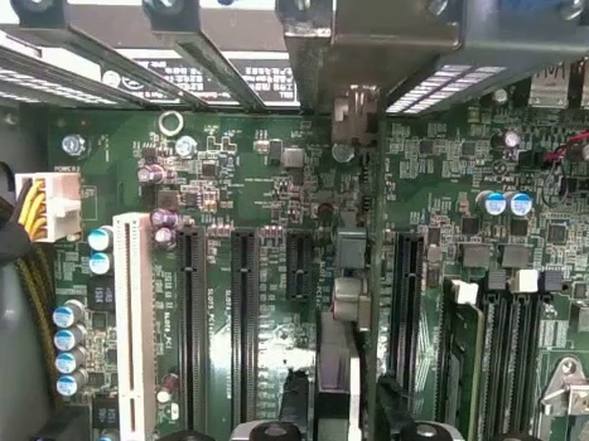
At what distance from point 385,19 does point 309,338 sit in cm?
13.9

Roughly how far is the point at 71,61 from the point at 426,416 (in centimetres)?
17.2

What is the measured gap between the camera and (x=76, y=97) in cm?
16.1

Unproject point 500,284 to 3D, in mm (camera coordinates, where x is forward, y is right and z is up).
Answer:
(170, 72, -22)

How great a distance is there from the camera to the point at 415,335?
187 mm

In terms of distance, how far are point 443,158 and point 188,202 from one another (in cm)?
9.7

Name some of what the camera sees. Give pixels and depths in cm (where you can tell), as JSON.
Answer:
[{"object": "gpu", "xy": [343, 309]}, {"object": "motherboard", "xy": [245, 182], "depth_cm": 18.8}]

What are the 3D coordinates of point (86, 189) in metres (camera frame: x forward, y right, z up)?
(0.190, -0.078, 0.011)

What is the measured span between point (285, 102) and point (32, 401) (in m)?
0.148

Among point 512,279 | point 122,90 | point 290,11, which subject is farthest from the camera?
point 512,279

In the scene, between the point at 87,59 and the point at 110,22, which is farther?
the point at 87,59

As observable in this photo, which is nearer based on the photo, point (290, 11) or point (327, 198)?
point (290, 11)

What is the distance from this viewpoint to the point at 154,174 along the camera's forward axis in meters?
0.186

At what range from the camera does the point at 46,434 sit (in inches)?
7.16

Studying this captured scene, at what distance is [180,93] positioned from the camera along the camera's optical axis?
0.512ft

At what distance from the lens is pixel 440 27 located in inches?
3.00

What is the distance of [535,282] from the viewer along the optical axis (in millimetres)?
169

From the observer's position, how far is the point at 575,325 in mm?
188
